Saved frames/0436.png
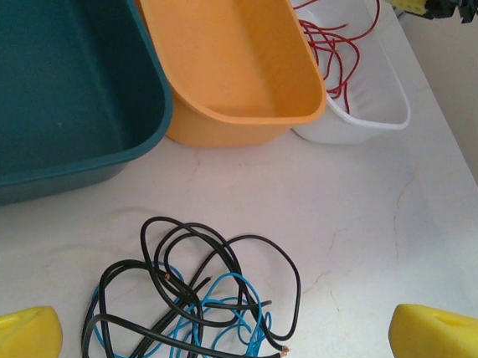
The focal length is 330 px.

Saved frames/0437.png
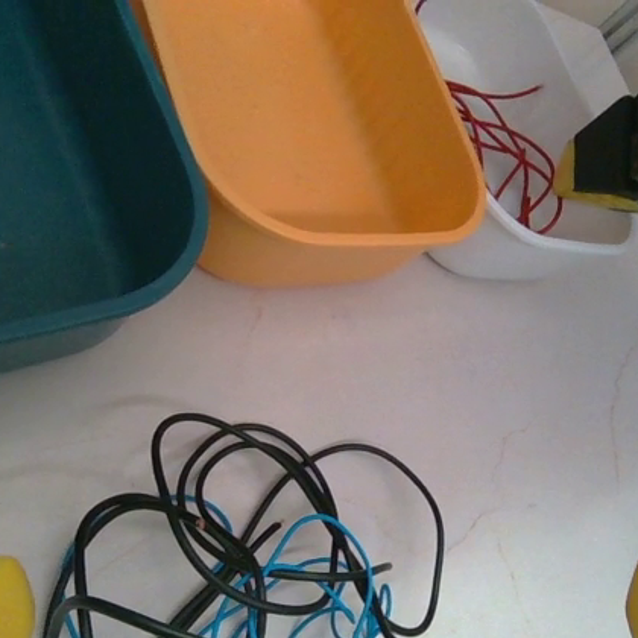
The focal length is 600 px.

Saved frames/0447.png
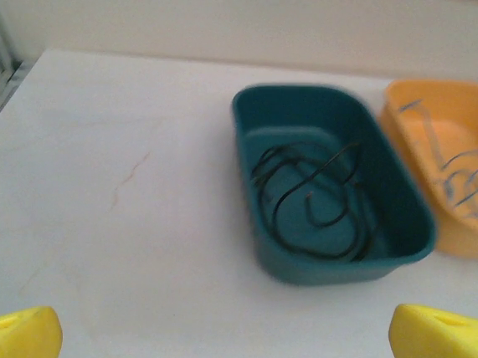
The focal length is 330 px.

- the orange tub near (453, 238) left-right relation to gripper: Right
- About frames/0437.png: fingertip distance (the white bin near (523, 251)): 292 millimeters
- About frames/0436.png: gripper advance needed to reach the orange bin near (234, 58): 315 millimeters
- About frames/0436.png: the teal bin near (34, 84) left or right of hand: Left
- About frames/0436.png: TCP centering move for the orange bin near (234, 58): Right: 13 millimeters and up: 56 millimeters
